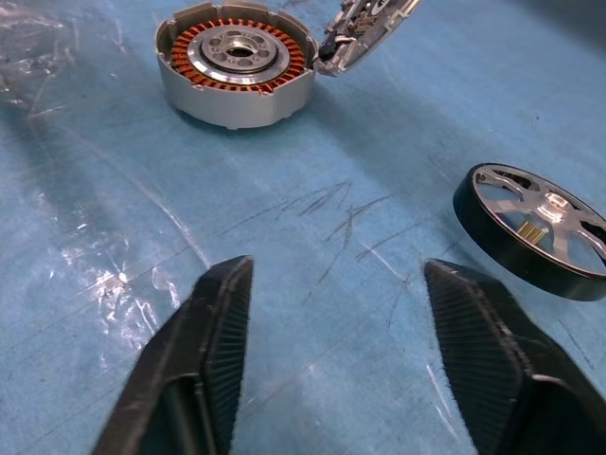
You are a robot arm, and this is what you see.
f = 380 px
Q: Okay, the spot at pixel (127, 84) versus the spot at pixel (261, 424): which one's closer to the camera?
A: It's the spot at pixel (261, 424).
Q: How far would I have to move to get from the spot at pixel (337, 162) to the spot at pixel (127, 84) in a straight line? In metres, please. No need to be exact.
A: ~0.14 meters
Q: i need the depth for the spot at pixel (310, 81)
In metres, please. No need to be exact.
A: 0.22 meters.
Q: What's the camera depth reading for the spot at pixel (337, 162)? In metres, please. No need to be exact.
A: I'd say 0.21 meters.
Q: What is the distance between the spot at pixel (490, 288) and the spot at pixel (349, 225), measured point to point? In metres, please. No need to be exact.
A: Just about 0.11 meters.
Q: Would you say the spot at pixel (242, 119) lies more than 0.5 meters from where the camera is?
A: no
